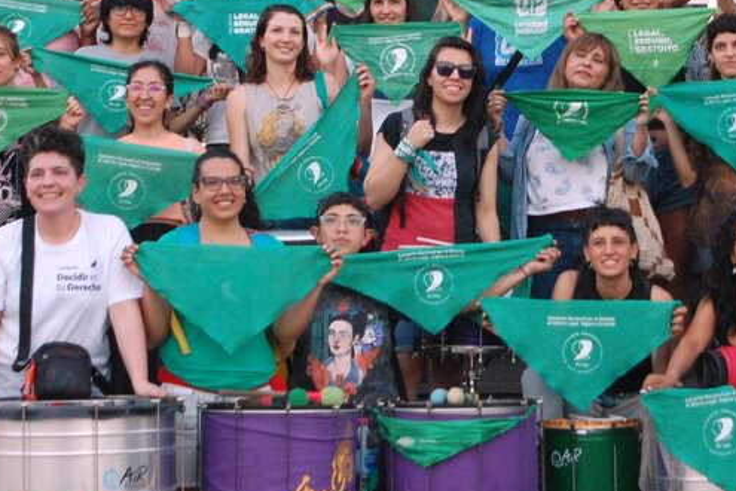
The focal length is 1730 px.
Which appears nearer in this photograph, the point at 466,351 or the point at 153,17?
the point at 466,351

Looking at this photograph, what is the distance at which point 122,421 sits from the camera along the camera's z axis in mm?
7186

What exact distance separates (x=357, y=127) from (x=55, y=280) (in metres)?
2.38

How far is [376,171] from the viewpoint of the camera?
899 cm

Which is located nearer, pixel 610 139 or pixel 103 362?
pixel 103 362

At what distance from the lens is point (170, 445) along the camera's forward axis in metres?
7.41

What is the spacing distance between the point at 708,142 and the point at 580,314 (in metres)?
1.68

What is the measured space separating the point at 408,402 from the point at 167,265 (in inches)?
49.7

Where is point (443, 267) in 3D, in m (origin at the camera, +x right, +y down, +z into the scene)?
(0.37, 0.10, 8.37)

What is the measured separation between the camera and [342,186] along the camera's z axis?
9.48 metres

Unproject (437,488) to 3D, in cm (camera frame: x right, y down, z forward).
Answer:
(31, 106, 762)

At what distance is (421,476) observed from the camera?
7624 millimetres

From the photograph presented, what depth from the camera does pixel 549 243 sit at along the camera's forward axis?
845 cm

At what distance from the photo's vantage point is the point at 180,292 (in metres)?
7.96

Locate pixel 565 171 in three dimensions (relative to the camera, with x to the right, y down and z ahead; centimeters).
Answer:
(106, -39, 924)

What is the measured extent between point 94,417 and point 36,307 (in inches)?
32.8

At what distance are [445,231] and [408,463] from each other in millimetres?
1666

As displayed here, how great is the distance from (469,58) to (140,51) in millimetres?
2296

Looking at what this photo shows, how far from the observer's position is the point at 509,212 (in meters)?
9.52

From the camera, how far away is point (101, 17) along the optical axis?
10.2 m
